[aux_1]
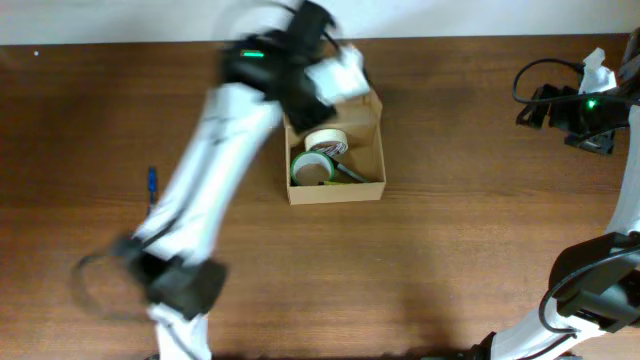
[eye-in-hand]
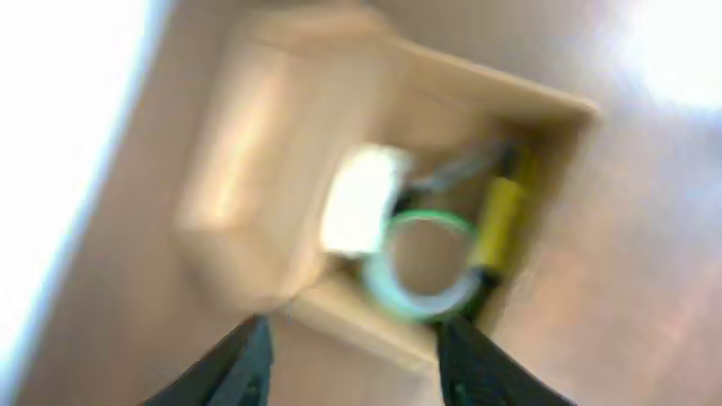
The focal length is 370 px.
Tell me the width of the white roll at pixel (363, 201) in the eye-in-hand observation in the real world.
2.1 inches

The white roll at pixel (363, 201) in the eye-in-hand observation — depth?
11.7 inches

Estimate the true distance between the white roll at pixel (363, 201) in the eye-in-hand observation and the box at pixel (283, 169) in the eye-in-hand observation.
4.9 inches

